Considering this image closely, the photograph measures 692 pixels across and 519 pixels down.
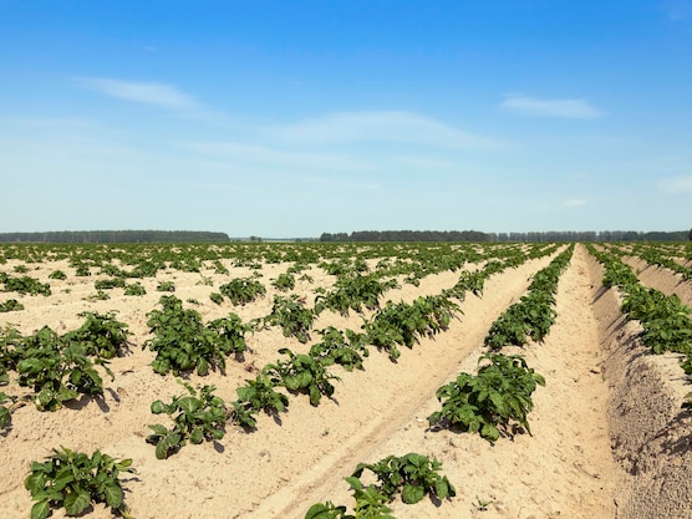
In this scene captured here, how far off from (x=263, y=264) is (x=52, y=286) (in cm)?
1397

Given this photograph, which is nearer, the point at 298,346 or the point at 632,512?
the point at 632,512

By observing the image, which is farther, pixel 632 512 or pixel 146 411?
pixel 146 411

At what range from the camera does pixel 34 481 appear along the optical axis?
4.95 metres

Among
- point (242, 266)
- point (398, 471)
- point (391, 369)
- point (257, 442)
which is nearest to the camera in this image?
point (398, 471)

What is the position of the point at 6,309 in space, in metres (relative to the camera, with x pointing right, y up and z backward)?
(-10.29, -1.52, -14.04)

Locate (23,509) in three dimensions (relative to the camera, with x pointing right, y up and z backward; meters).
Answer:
(-3.58, -2.77, -5.13)

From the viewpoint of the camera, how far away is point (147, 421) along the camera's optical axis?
7.19 meters

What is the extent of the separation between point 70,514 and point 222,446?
213cm

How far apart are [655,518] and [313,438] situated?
471 cm

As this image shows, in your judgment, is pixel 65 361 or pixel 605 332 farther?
pixel 605 332

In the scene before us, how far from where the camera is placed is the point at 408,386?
10816 millimetres

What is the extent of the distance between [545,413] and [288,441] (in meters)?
4.56

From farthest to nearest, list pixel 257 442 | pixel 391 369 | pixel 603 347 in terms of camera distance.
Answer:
pixel 603 347 > pixel 391 369 > pixel 257 442

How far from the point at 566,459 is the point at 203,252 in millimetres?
45336

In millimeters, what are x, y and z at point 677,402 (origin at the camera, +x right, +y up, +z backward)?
(5063, -2189, -7208)

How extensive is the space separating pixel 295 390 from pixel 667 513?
18.5 feet

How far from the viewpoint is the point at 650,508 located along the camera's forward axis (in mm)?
5532

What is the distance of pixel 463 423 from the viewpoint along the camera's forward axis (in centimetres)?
694

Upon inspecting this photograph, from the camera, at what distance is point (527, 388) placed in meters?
7.60

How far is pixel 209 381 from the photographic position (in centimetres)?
864

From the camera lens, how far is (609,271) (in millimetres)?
24861

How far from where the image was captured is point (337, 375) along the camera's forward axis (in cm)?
964
